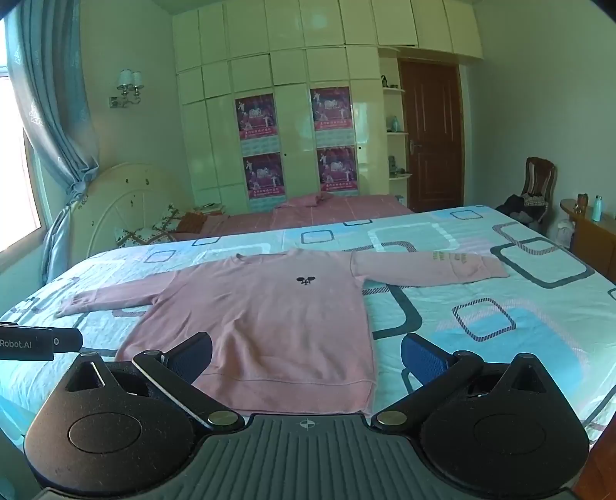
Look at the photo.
For the spot at pixel column 484, row 124 and the spot at pixel column 363, row 205, whose distance to the camera is larger? The spot at pixel column 484, row 124
please estimate depth for the spot at pixel column 147, row 89
(Unit: m) 1.89 m
Depth to the spot at pixel column 104, row 186, please. (Unit: m) 1.42 m
